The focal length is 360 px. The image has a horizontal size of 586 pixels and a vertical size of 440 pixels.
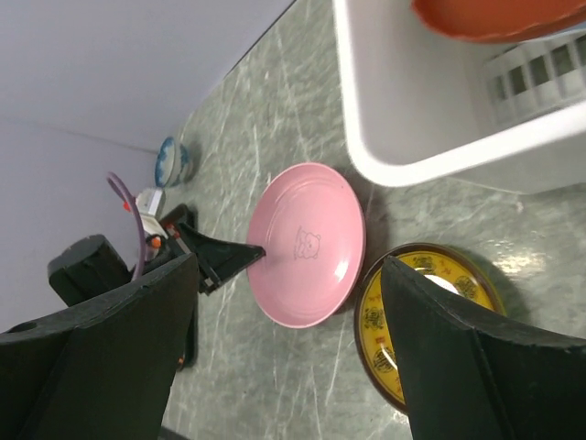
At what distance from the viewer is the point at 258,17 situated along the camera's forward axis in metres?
0.65

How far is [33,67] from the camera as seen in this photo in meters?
0.70

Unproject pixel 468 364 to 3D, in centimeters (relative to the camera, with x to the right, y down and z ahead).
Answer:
(3.3, 2.8, 6.9)

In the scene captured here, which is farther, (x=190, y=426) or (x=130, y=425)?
(x=190, y=426)

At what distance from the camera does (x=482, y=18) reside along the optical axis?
192 millimetres

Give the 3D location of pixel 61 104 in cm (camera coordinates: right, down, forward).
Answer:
(-54.2, -25.9, 80.9)

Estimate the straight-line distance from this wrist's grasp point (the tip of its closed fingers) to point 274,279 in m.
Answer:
0.34

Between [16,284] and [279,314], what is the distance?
656 millimetres

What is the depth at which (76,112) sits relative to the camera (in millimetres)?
842

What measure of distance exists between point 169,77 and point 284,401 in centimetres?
67.1

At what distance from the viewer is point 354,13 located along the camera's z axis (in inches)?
9.10

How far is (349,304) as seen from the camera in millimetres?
409

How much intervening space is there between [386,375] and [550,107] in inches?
10.38

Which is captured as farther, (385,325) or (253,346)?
(253,346)

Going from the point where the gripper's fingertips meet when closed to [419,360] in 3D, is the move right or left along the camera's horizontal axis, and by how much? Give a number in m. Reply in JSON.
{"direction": "right", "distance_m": 0.038}

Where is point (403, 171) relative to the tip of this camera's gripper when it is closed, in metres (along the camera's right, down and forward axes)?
(0.056, -0.041, 0.027)

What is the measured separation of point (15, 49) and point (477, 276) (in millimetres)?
844

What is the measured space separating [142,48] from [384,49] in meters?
0.61

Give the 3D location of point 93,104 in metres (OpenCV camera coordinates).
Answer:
(-0.475, -0.263, 0.821)

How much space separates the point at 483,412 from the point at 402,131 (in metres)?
0.18

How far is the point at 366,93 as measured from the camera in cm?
21.5

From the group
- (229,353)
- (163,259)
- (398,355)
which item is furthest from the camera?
(229,353)

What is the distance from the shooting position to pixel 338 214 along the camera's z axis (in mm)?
422

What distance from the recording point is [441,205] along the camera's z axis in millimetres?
340

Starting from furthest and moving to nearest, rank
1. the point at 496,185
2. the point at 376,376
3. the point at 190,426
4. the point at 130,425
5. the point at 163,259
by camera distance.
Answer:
the point at 190,426
the point at 163,259
the point at 376,376
the point at 496,185
the point at 130,425

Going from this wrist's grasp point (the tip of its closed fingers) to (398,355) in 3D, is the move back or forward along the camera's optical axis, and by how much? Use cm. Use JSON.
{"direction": "back", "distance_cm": 3.1}
